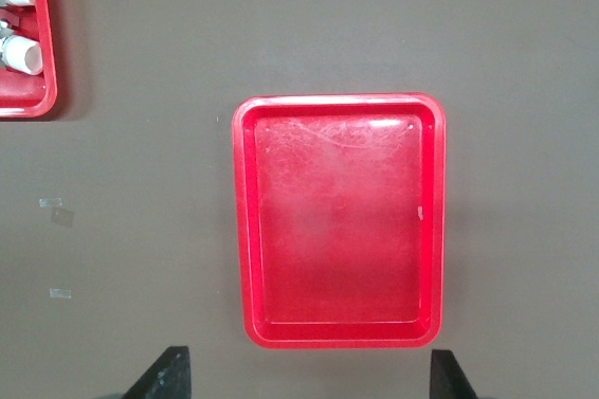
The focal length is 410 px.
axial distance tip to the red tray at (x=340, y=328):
0.390 meters
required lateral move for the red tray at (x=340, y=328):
Right
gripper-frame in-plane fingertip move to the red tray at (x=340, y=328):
Right by 0.013 meters, down by 0.153 meters
